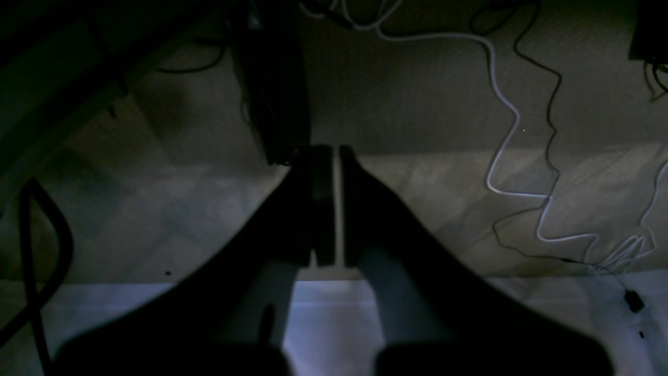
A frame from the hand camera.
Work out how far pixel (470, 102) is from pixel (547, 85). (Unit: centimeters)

Around 13.9 cm

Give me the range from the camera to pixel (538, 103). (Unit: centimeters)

Around 56.0 cm

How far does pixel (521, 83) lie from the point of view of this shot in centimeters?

Around 53.3 cm

